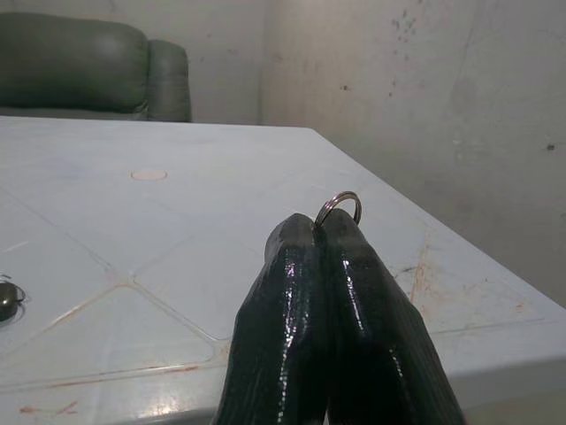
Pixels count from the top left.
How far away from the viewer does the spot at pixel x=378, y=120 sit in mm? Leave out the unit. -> 813
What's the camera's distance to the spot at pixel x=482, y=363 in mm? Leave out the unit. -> 268
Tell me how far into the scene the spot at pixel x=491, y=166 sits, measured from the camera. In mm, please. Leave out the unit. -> 542
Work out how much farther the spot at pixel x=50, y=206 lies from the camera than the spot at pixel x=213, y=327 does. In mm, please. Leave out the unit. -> 147
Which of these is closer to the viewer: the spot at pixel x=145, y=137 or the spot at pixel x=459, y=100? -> spot at pixel x=459, y=100
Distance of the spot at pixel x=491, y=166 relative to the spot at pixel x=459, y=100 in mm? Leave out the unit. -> 131
